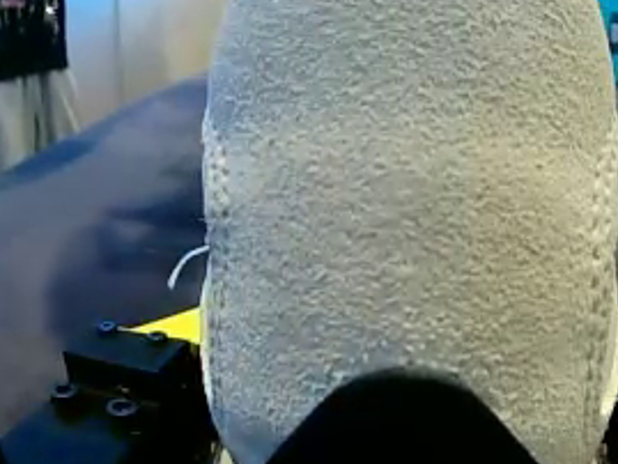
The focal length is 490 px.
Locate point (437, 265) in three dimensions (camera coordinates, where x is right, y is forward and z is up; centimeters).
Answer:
(1.6, 6.1, -0.5)

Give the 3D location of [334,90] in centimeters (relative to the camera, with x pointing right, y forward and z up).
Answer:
(0.3, 6.3, 1.9)

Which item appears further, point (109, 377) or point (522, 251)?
point (109, 377)

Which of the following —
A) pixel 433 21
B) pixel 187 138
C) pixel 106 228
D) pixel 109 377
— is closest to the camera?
pixel 433 21

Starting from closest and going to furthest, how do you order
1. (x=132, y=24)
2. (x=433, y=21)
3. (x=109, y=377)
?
(x=433, y=21) → (x=109, y=377) → (x=132, y=24)

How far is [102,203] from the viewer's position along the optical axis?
0.974ft

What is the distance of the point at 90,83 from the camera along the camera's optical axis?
1760 mm

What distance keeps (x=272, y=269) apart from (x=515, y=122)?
39 mm

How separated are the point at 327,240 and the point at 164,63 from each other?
78.10 inches

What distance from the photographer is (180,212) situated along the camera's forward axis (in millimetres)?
276

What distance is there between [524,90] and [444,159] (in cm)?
1.5

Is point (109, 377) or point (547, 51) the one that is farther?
point (109, 377)

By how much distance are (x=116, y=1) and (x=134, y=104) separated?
1.407 metres

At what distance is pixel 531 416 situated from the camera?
5.9 centimetres

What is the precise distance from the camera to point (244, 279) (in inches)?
2.76

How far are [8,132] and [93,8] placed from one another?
2.347ft

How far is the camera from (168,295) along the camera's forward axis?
201mm

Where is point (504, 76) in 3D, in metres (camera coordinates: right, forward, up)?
(0.026, 0.058, 0.020)

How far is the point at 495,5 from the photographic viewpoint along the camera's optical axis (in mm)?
57

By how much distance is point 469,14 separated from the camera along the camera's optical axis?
2.26 inches

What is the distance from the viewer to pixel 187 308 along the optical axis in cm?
19.1
